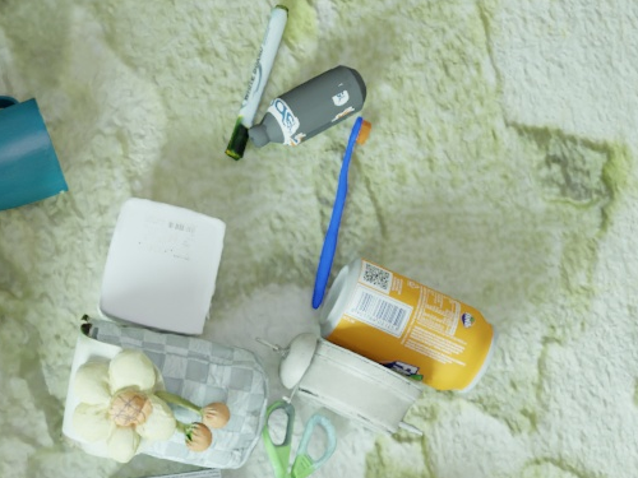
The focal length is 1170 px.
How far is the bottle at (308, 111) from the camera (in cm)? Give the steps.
Opposite edges: (251, 139), (364, 81)
Actual span across the view ≈ 11.4 cm
Span in the image = √((364 - 251)² + (139 - 81)²) = 127 px
Depth = focal length × actual span / span in the image = 1170 × 11.4 / 127 = 105.0 cm
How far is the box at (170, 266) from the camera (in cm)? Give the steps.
Opposite edges: (178, 206), (148, 328)
Actual span across the view ≈ 11.1 cm
Span in the image = √((178 - 148)² + (328 - 206)²) = 126 px
Depth = focal length × actual span / span in the image = 1170 × 11.1 / 126 = 103.1 cm
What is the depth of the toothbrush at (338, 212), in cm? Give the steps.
Opposite edges: (363, 118), (312, 308)
Actual span across the view ≈ 17.9 cm
Span in the image = √((363 - 312)² + (308 - 118)²) = 197 px
Depth = focal length × actual span / span in the image = 1170 × 17.9 / 197 = 106.3 cm
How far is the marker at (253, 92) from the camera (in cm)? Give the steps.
Opposite edges: (282, 5), (232, 159)
Actual span across the view ≈ 14.7 cm
Span in the image = √((282 - 232)² + (159 - 5)²) = 162 px
Depth = focal length × actual span / span in the image = 1170 × 14.7 / 162 = 106.2 cm
